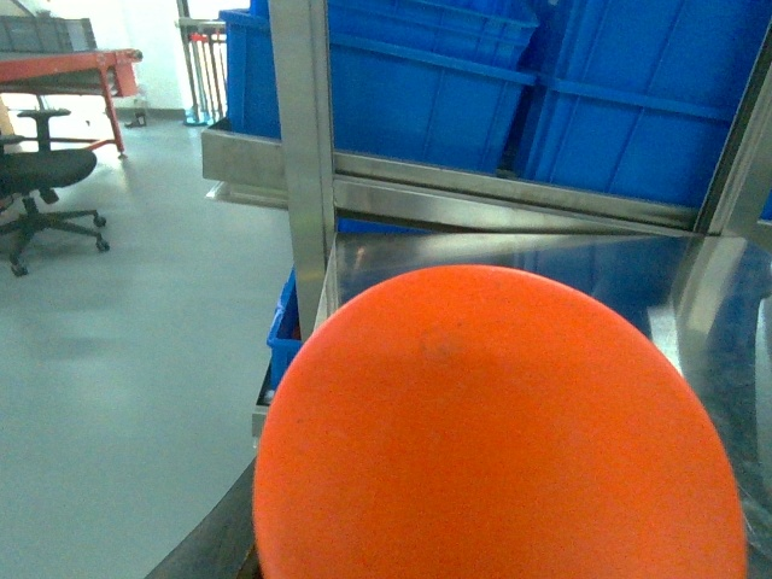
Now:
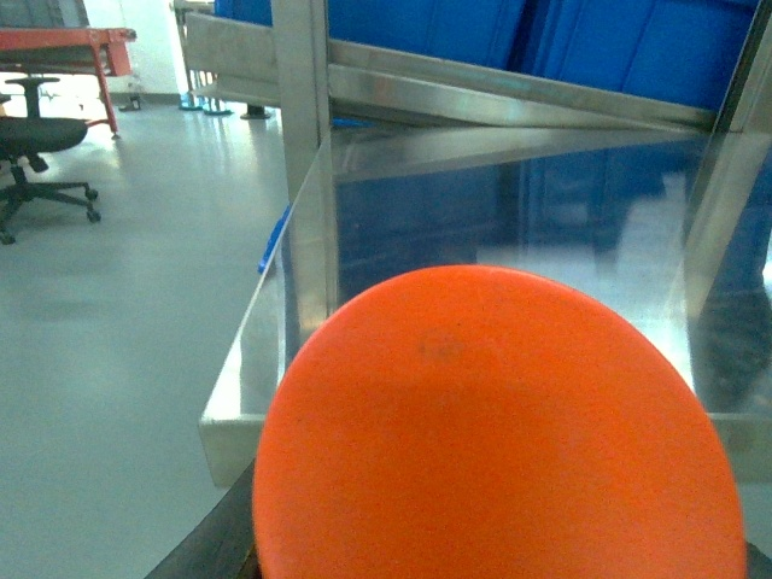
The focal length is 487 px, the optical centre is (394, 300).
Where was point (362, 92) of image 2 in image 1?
[366, 202]
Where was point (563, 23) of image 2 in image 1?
[553, 132]
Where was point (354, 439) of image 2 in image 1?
moved
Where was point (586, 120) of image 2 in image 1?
[575, 222]
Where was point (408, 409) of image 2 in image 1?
moved
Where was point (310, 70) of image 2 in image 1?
[317, 187]
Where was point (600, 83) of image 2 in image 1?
[588, 183]
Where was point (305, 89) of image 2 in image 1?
[312, 203]
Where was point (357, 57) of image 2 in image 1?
[360, 166]
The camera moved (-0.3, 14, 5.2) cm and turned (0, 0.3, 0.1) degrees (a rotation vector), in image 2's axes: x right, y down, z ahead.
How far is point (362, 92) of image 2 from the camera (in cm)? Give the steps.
Same point in image 1: (366, 202)
Lens distortion: small
With the camera's turn undone = (366, 202) rotated by (0, -0.3, -0.1) degrees = (363, 202)
Shift in y = 202 - 92 = 110 px
Pixels from centre = 202 - 300 = -98 px
Depth = (focal length · move down - pixels from centre · move ahead) / shift = (487 · 14 - (-98) · 5.2) / 110 = (6818 - (-509.6)) / 110 = 7327.6 / 110 = 66.6 cm
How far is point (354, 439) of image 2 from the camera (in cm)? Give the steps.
Same point in image 1: it moved, so can't triangulate
Estimated depth ≈ 6.4 cm
